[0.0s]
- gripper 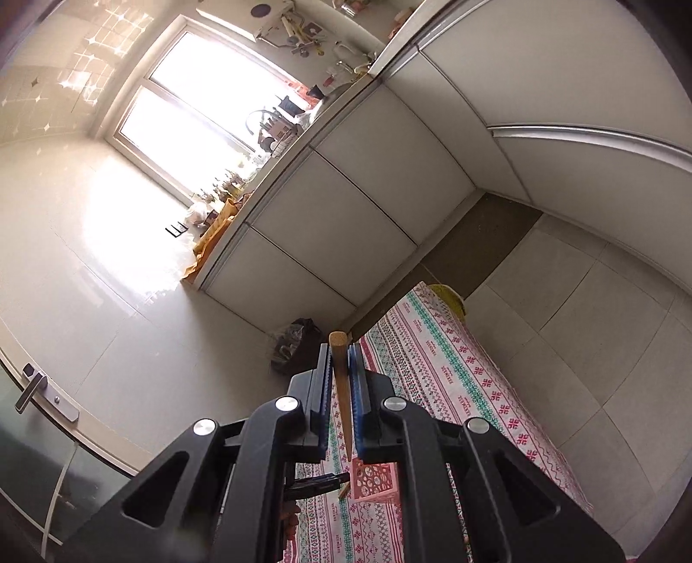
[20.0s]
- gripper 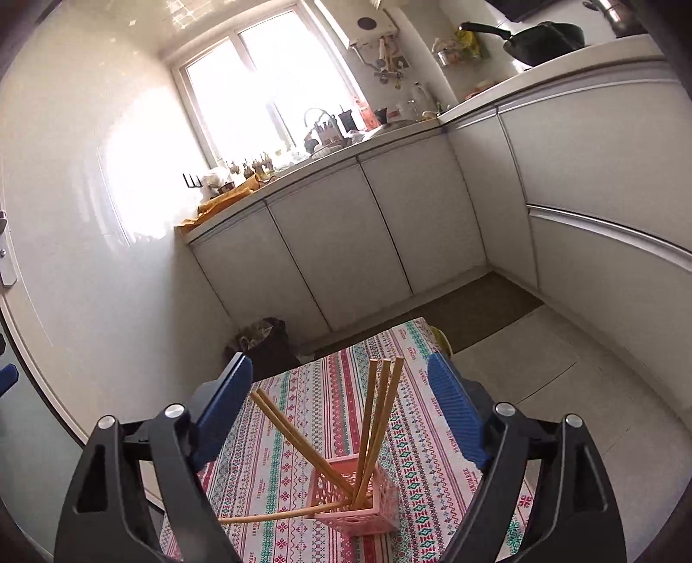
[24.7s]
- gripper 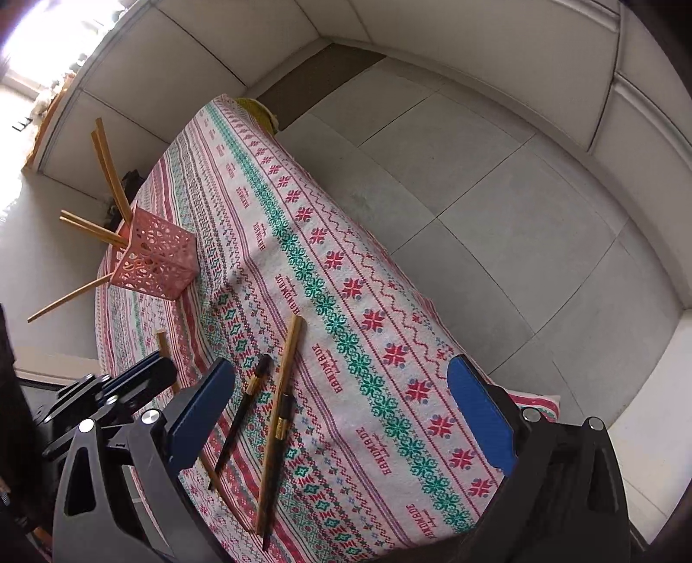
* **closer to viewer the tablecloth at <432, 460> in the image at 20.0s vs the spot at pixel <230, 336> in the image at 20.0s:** the tablecloth at <432, 460> in the image at 20.0s
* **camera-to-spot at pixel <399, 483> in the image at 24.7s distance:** 141 mm
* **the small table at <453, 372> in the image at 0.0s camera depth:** 396 mm
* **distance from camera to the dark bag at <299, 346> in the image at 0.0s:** 1004 mm
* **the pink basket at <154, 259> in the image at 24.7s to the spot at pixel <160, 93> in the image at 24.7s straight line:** 949 mm
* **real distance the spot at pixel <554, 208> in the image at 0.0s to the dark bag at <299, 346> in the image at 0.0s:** 1027 mm
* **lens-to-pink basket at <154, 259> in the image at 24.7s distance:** 228 mm
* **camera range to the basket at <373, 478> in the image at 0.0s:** 300 mm
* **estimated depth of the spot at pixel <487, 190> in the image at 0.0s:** 1008 mm
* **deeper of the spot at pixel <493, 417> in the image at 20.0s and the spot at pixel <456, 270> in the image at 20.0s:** the spot at pixel <456, 270> in the image at 20.0s
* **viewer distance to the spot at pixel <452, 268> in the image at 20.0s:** 1119 mm
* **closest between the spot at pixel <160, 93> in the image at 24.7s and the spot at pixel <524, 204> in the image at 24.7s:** the spot at pixel <524, 204> in the image at 24.7s
